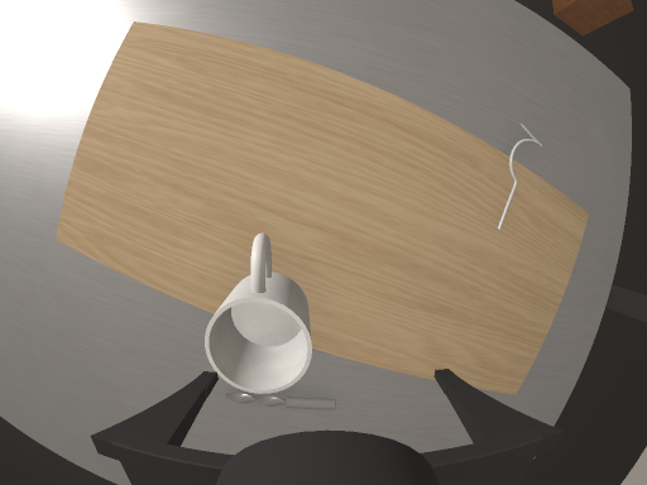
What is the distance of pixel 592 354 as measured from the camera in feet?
4.181

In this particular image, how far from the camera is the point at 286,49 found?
0.242m

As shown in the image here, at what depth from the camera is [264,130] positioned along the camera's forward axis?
24.8 cm

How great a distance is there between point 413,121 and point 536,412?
0.407m

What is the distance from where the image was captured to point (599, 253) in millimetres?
293

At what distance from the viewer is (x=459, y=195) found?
0.267 m

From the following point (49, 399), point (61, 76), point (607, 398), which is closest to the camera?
point (61, 76)

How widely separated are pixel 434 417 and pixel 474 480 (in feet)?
0.927

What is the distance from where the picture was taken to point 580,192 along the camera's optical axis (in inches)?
11.04

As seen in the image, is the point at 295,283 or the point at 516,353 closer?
the point at 295,283

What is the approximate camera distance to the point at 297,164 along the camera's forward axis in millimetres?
254

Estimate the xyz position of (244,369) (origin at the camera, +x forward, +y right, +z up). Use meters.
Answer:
(0.217, -0.060, -0.096)

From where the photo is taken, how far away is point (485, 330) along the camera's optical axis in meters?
0.287

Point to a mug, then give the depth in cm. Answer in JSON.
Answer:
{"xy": [259, 330], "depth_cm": 26.4}

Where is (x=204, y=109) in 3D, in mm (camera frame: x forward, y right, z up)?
(242, -104, 116)

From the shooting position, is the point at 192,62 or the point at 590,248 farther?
the point at 590,248

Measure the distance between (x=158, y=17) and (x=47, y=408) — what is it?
19.91 inches

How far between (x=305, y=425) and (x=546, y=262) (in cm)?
31.5
